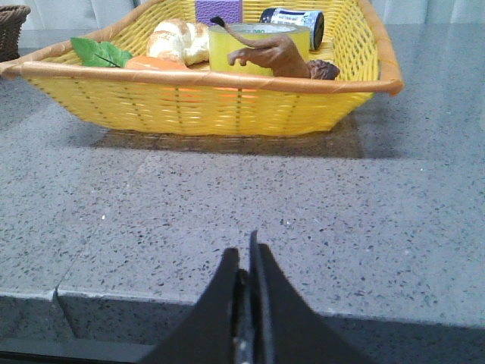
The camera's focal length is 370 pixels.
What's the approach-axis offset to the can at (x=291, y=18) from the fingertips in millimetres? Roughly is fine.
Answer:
424 mm
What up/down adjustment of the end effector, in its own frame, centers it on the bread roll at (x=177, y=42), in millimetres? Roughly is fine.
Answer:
61 mm up
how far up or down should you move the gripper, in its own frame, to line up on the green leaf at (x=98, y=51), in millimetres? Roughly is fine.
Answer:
53 mm up
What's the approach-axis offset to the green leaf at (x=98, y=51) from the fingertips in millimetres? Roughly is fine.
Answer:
292 mm
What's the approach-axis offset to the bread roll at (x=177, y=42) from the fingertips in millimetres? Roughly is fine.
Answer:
369 mm
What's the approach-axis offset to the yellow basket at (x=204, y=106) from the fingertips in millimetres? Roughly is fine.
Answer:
182 mm
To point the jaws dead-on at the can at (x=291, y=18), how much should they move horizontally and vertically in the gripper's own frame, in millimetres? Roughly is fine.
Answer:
60 mm right, 88 mm up
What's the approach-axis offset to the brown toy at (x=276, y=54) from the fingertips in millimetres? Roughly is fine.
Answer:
227 mm
